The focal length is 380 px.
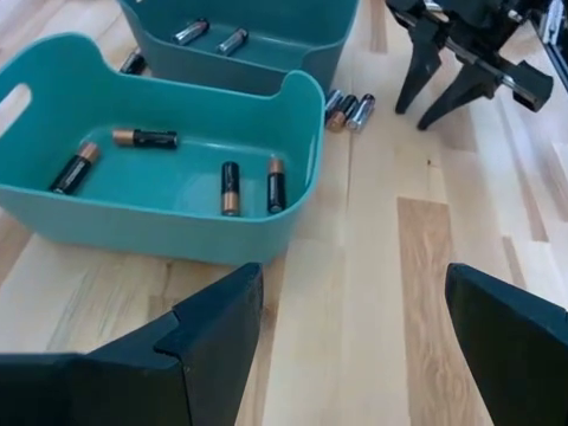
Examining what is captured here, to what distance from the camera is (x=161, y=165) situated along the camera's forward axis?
32.0cm

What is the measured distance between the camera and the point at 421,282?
275 mm

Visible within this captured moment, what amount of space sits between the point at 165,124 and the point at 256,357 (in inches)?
8.10

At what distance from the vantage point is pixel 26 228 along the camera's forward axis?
0.282m

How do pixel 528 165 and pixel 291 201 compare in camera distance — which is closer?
pixel 291 201

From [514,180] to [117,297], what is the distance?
34.8 centimetres

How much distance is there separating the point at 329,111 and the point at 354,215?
11.7 cm

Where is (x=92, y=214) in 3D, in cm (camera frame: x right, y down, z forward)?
(-10.2, 0.1, 21.6)

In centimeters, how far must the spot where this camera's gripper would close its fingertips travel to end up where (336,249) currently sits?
18.1

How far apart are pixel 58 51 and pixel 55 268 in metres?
0.151

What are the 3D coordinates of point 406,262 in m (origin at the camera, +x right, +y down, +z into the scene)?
(0.094, 0.037, 0.284)

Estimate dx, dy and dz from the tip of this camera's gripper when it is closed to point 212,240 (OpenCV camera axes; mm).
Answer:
(-62, -4, 120)

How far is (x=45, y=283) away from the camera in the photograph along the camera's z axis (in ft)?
0.849

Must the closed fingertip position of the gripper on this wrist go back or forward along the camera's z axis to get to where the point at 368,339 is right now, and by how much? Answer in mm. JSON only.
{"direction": "forward", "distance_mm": 140}

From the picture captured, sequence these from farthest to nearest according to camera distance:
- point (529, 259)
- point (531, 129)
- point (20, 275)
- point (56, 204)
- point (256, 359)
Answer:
point (531, 129), point (529, 259), point (20, 275), point (256, 359), point (56, 204)

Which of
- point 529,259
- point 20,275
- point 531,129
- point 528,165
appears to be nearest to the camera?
point 20,275

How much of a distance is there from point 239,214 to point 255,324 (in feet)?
0.651

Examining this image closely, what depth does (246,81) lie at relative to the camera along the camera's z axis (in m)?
0.344

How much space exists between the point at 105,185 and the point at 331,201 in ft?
0.573

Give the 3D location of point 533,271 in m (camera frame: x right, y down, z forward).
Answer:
(0.199, 0.047, 0.286)

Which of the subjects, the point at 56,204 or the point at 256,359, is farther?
the point at 256,359

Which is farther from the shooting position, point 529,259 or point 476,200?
point 476,200

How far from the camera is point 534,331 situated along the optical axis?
0.211ft

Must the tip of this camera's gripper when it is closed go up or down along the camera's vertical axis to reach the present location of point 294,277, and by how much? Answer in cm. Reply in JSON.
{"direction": "down", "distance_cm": 2.5}

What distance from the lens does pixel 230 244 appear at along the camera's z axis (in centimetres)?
23.0

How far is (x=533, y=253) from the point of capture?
296 mm

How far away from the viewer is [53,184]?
0.957 feet
